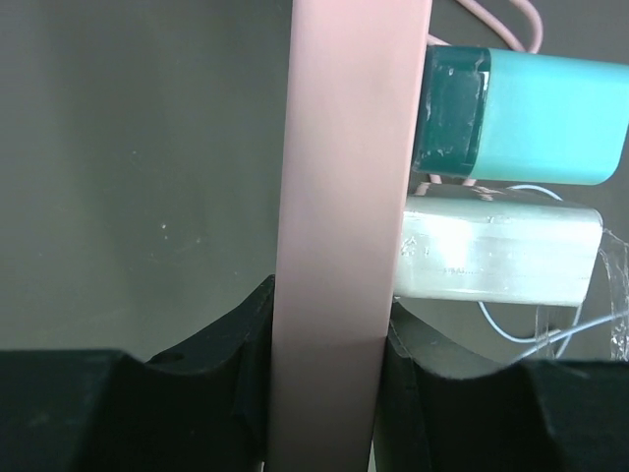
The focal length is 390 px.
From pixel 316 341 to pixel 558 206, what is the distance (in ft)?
0.22

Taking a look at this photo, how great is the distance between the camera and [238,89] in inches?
9.56

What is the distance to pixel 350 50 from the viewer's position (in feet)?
0.24

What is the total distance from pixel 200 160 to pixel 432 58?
0.18m

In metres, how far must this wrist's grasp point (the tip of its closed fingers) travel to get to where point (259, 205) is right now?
0.11

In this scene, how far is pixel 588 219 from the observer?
0.09m

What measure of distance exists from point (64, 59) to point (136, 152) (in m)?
0.06

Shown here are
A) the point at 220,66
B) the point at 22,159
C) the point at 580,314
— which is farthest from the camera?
the point at 580,314

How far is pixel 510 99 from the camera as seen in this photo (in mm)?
78

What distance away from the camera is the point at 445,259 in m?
0.09

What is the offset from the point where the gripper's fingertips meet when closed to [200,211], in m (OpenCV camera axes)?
(-0.073, -0.034, 0.083)

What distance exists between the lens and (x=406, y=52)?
74 mm

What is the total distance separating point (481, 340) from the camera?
0.998 feet

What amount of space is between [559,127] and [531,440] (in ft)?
0.23

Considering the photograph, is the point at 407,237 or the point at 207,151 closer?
the point at 407,237

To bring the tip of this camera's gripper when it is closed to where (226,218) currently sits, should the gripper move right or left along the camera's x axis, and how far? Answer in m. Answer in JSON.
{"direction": "left", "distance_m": 0.059}

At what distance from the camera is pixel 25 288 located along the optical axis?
0.658ft

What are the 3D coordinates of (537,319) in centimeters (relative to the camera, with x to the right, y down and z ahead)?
(18.4, 7.0, 32.2)

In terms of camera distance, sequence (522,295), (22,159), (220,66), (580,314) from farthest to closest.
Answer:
(580,314) > (220,66) > (22,159) > (522,295)

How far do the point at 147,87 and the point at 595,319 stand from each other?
411mm

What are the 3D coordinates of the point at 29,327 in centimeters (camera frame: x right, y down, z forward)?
(-15.3, 4.8, 20.1)

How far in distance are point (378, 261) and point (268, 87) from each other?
0.662 ft

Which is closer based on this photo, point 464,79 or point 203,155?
point 464,79

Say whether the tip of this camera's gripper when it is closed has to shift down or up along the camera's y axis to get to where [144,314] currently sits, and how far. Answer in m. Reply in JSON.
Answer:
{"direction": "down", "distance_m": 0.026}

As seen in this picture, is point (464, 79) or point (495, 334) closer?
point (464, 79)

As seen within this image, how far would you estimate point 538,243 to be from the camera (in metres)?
0.09

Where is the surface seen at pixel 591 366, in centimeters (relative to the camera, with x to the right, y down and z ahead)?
(2.4, 1.1, 3.3)
